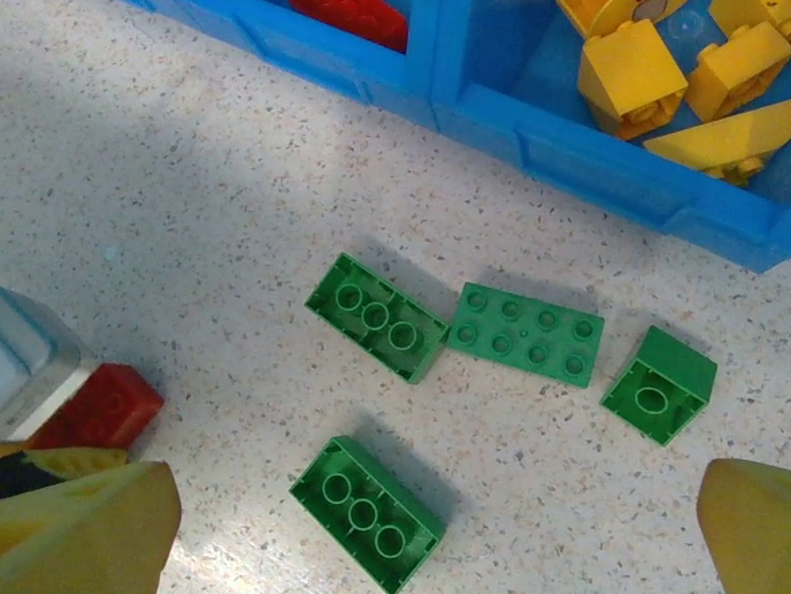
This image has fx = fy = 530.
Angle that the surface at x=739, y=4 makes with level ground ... 89 deg
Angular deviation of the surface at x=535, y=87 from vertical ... 88 deg
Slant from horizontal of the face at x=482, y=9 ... 88 deg
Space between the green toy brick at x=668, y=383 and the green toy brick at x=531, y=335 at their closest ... 1.0 centimeters
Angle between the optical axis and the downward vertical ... 19 deg
